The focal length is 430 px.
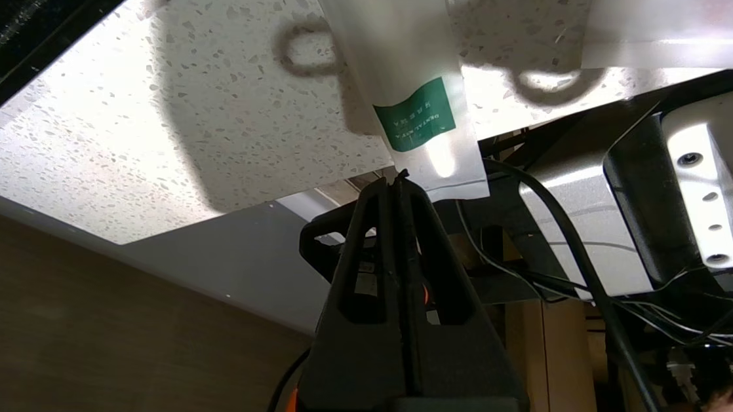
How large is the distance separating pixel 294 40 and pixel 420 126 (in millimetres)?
57

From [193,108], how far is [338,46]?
8.2 centimetres

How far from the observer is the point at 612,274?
31.3 cm

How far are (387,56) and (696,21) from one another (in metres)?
0.087

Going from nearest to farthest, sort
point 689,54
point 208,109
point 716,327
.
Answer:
point 689,54 → point 208,109 → point 716,327

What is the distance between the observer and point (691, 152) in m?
0.234

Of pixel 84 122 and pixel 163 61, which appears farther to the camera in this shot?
pixel 84 122

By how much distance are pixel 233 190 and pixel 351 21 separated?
0.515 ft

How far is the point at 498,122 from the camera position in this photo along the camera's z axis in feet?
0.584

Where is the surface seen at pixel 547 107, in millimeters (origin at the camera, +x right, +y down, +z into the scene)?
(70, -38, 167)

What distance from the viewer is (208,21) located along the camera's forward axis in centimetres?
14.9

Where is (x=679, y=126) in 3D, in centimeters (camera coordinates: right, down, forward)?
(16.6, -4.2, 22.9)

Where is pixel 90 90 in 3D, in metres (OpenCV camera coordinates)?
(-0.127, -0.053, 0.193)

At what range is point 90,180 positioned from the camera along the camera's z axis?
27.7 cm

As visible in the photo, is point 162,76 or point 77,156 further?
point 77,156

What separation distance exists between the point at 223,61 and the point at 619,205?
9.80 inches

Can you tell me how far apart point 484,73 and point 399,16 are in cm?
4.3

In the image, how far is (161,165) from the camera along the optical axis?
24.6cm

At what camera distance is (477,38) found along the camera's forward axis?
144mm

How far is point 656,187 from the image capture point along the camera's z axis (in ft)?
0.864

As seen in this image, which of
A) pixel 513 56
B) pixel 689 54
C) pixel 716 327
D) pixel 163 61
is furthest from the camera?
pixel 716 327

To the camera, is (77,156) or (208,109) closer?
(208,109)

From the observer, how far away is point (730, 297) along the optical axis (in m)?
0.319
